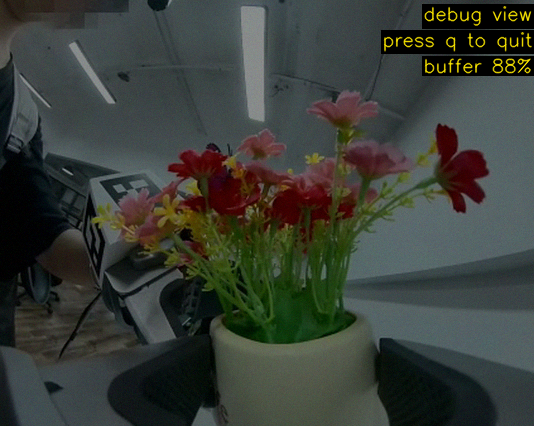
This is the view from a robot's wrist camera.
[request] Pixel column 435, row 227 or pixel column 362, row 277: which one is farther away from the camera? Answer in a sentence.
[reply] I'd go with pixel column 362, row 277.
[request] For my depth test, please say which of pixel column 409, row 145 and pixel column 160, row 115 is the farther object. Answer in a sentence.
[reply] The farther one is pixel column 160, row 115.
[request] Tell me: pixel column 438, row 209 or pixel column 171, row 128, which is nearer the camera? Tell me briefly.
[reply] Pixel column 438, row 209, by the look of it.
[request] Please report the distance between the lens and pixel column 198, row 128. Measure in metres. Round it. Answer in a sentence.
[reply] That's 3.6 m.
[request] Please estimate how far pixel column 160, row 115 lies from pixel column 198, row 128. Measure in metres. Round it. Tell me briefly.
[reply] approx 1.0 m
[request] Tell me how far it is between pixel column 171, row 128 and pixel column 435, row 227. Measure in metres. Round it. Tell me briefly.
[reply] Straight line: 4.5 m.
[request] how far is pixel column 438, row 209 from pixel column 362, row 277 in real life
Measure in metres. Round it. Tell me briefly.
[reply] Somewhere around 0.9 m.
